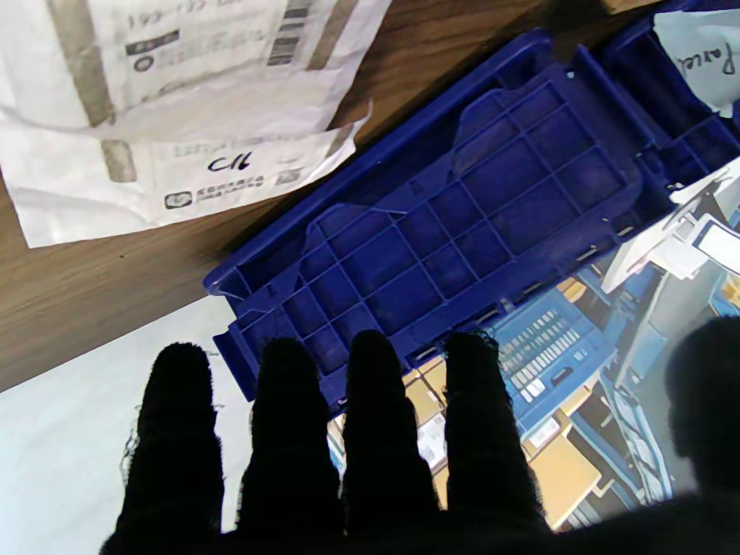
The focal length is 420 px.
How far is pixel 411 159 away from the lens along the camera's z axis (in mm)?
274

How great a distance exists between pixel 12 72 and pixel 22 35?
1.5 cm

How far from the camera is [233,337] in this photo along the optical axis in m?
0.291

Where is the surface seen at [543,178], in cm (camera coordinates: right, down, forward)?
(9.8, -5.6, 23.9)

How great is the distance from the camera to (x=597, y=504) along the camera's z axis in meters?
0.432

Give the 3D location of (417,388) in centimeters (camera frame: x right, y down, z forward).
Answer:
(5.3, 12.4, 47.6)

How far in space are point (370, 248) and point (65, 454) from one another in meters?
0.357

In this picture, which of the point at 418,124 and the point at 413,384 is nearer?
the point at 418,124

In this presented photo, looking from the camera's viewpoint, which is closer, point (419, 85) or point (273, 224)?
point (419, 85)

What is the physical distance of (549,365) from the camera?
19.71 inches

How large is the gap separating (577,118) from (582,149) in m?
0.018

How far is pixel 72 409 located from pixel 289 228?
29.0 cm

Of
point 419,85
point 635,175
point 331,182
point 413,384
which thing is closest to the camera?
point 635,175

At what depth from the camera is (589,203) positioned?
0.766ft

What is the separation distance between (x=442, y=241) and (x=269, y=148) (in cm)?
12.1

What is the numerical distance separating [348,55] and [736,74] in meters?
0.347

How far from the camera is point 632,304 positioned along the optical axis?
0.556 metres

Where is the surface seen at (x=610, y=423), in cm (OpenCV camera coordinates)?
(26.8, 16.3, 47.4)

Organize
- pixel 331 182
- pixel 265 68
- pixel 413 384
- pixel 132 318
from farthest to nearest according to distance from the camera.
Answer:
pixel 413 384, pixel 132 318, pixel 331 182, pixel 265 68

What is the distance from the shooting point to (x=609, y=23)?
0.337 metres

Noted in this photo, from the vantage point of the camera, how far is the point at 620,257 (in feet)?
1.938

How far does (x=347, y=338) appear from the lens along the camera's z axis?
0.271 metres

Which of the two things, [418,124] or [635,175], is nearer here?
[635,175]
